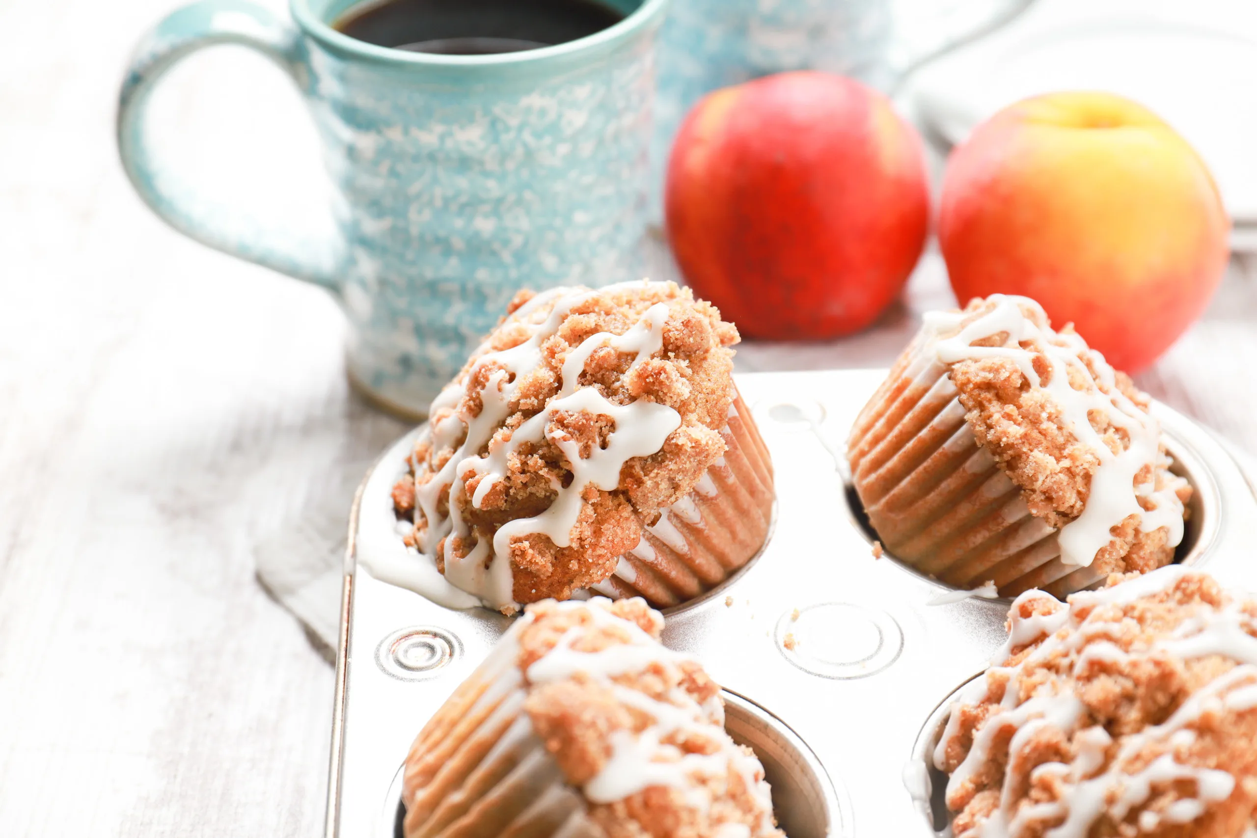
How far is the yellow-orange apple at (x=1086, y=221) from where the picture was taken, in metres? approximately 0.482 metres
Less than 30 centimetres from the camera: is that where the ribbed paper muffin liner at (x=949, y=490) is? no
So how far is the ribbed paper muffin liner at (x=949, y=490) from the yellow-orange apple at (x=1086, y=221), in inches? approximately 4.5 inches
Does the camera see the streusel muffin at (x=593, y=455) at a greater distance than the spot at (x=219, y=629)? no
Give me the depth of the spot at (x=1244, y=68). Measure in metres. approximately 0.609 metres
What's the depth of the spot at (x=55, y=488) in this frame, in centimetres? approximately 50.7 centimetres
